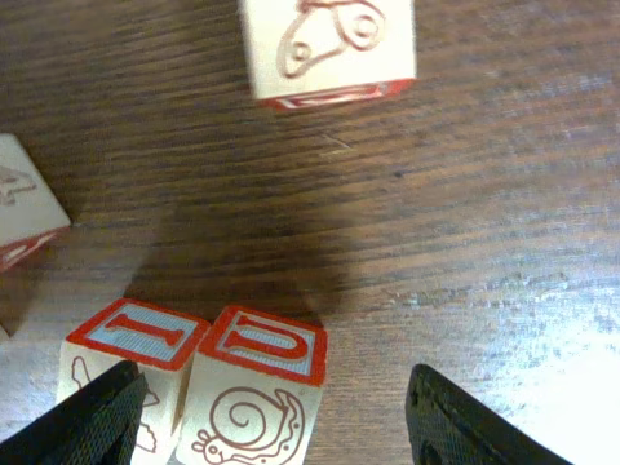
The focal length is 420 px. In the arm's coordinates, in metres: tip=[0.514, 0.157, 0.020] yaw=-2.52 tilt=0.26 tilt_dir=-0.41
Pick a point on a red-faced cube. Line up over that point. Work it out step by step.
Red-faced cube: pixel (257, 376)
Spot straight below the gripper: (271, 384)
Error right in the image ≈ -0.003 m
Error up in the image ≈ 0.004 m
Image right, in the arm's axes = (cos(yaw), sin(yaw)) = (cos(-2.52), sin(-2.52)) = (-0.813, -0.582)
Image up, in the arm's axes = (-sin(yaw), cos(yaw)) = (0.582, -0.813)
Move = error right × image right + error up × image up = -0.003 × (-0.813, -0.582) + 0.004 × (0.582, -0.813) = (0.005, -0.002) m
Target = tip + move = (0.514, 0.157) + (0.005, -0.002) = (0.519, 0.155) m
Distance to move = √(0.005² + (-0.002)²) = 0.005 m
Lined up already (within 0.02 m)? 0.005 < 0.02, so yes
